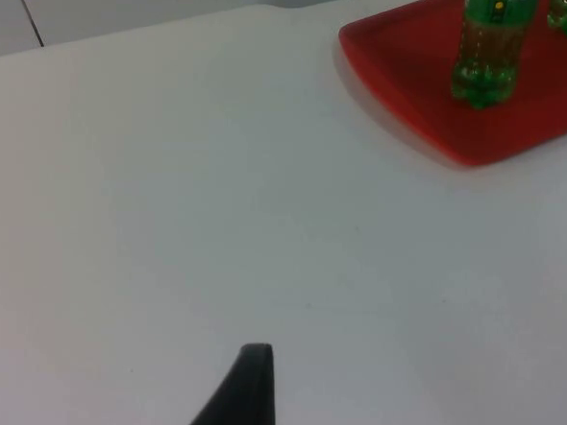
If I'm looking through this camera, how far away is the spot at column 151, row 61? Report lengths in cm. Roughly is fine. Return JSON.
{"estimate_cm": 68}
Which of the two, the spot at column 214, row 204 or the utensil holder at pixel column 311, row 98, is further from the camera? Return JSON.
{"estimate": null}
